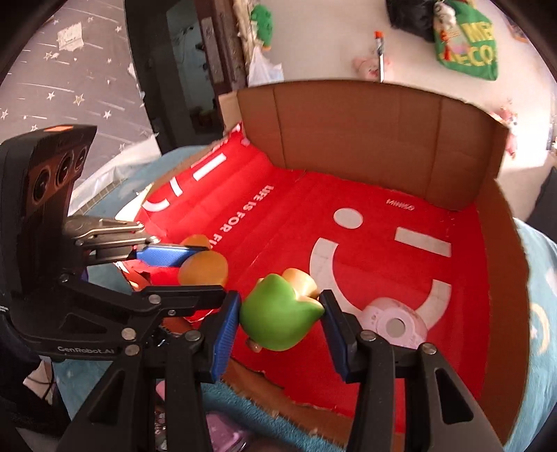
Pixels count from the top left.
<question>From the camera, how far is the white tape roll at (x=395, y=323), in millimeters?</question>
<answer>I'd estimate 112 millimeters.</answer>
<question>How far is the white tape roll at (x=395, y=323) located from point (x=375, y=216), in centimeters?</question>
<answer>Close to 13.7 centimeters.</answer>
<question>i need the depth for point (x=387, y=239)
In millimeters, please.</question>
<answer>Depth: 194 millimeters.</answer>
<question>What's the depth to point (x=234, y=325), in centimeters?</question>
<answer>I'd say 10.0 centimeters.</answer>
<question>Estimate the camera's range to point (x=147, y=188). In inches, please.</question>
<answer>8.3 inches from the camera.</answer>
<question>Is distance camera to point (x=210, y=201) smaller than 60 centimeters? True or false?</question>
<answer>True.</answer>
